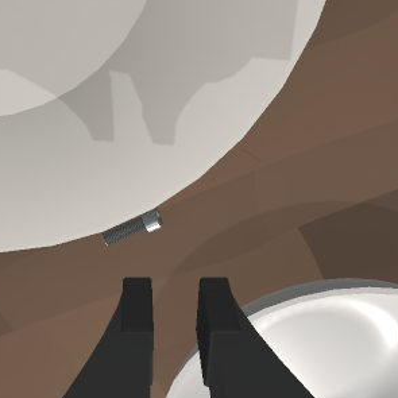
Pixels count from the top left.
Question: Find the distance between the bowl at (363, 374) and the camera. Answer in centimeters.
Answer: 26.8 centimeters.

Question: Looking at this photo, is the bolt at (134, 227) farther from the camera than the plate at (34, 3)?
Answer: Yep.

Question: Need depth of the surface at (323, 66) from the camera. Answer in centimeters.
Answer: 18.6 centimeters.

Question: Looking at this photo, would you say the surface at (300, 378) is nearer to the camera than the surface at (23, 37)?
Answer: Nope.

Question: Is the surface at (194, 26) farther from the camera than the surface at (332, 131)?
Answer: Nope.

Question: Is the surface at (268, 309) nearer than 8.2 centimeters to the camera or not?
Answer: Nope.

Question: Work out how far the bolt at (134, 227) is from the surface at (323, 66). Answer in centimeters.
Answer: 9.4 centimeters.

Question: what is distance between the surface at (300, 378) and the bowl at (363, 374)
Answer in centimeters.
Answer: 3.2 centimeters.

